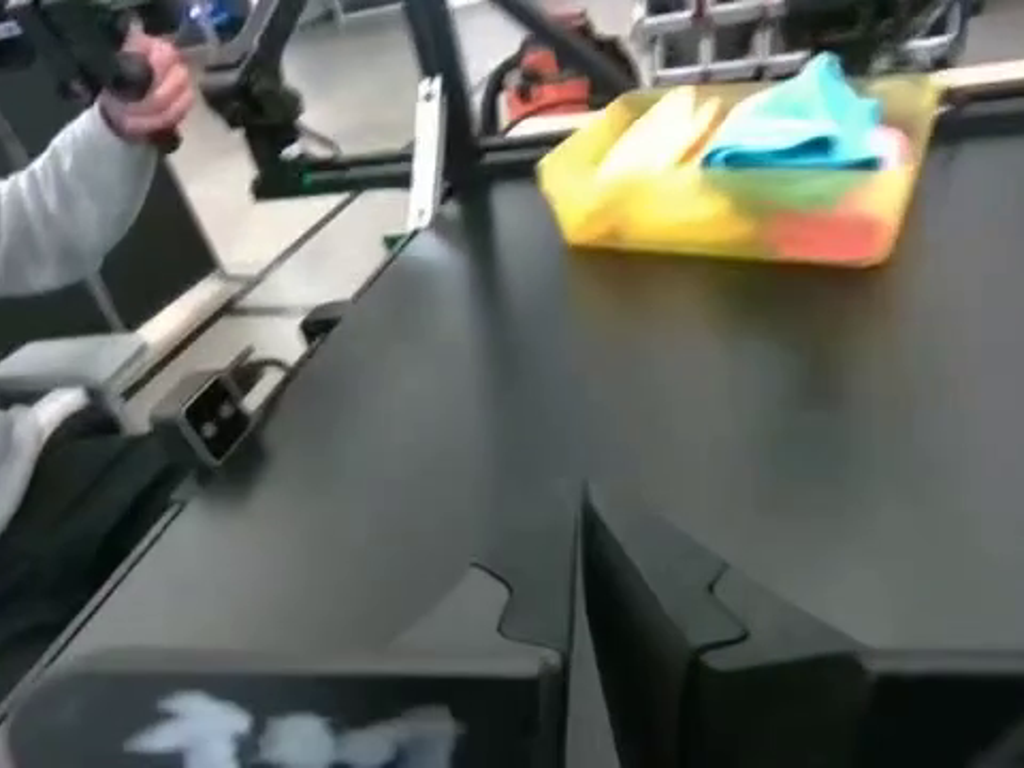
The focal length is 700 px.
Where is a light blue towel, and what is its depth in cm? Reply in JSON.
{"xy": [805, 124], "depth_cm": 44.9}
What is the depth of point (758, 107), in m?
0.48
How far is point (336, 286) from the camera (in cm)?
251.1
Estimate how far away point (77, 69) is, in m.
0.54
